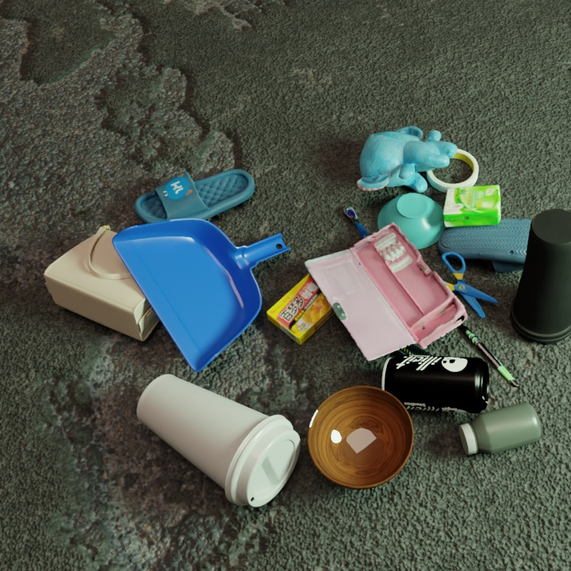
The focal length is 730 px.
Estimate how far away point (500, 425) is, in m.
1.014
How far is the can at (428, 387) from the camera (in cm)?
106.2
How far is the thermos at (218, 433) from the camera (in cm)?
102.5
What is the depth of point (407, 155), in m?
1.228
